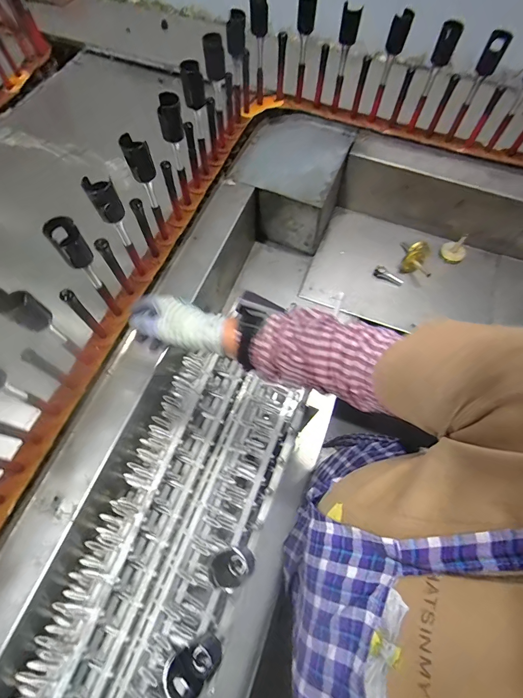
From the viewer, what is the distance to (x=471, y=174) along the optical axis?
918 mm

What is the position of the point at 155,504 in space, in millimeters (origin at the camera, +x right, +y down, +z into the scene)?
(-189, 278, 622)

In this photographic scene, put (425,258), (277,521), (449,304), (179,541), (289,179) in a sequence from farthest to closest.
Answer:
1. (449,304)
2. (425,258)
3. (289,179)
4. (277,521)
5. (179,541)

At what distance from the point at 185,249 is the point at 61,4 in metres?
1.12

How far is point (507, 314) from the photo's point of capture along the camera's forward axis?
1.04m

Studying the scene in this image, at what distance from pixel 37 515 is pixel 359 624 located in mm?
521

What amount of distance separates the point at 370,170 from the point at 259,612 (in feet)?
3.45

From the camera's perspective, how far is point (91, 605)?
0.54 meters

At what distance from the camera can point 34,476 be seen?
56.8 centimetres

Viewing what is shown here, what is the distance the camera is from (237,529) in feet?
2.04

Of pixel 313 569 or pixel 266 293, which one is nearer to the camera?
pixel 313 569

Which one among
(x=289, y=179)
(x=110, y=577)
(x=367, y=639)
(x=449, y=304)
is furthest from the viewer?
(x=449, y=304)

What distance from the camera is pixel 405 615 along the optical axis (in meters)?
0.23

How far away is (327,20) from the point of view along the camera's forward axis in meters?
0.76

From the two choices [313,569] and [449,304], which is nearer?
[313,569]

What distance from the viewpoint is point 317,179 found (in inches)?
33.29

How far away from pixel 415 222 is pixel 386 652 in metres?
1.07

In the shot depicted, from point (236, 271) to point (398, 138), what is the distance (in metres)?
0.54

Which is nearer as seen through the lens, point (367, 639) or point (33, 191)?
point (367, 639)

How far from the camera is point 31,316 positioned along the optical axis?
1.518 feet

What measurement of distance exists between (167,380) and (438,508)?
1.906 ft

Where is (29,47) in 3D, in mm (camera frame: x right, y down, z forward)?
(-628, -816, 942)

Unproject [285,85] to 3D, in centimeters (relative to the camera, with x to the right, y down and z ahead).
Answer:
(6.3, -68.3, 90.3)
